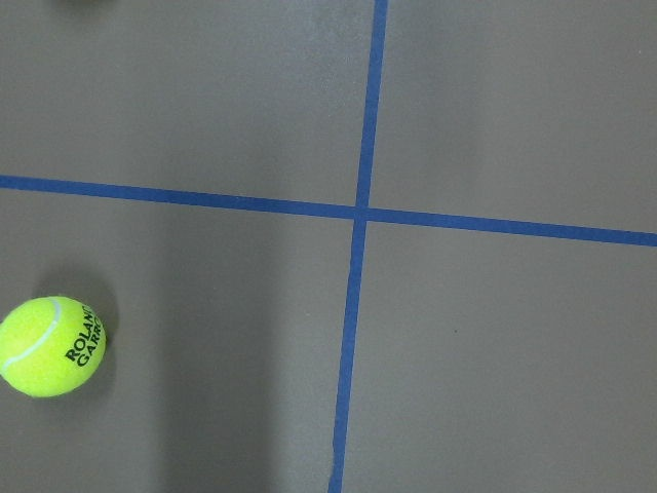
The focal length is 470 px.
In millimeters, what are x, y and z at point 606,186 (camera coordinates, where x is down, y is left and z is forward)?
(-45, -215, 367)

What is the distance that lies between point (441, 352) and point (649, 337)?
162 mm

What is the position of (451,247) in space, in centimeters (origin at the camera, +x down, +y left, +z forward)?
(0.2, -9.5, 36.7)

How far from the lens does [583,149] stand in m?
0.366

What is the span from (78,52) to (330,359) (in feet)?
1.011

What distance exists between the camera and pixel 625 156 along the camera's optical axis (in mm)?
366

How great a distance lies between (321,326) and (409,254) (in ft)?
0.288

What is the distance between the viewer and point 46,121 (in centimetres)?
36.7

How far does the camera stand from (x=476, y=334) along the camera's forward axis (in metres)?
0.368

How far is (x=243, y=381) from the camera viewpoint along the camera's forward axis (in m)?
0.368

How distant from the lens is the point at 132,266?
1.205ft

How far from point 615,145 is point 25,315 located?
1.457 ft

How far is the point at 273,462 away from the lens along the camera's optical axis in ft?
1.211

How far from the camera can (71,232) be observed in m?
0.367

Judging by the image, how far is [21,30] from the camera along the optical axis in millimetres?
366

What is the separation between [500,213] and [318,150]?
149mm

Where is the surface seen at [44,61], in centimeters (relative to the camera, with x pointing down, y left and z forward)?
(-14.3, 22.1, 36.7)

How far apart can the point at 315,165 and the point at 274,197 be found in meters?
0.040
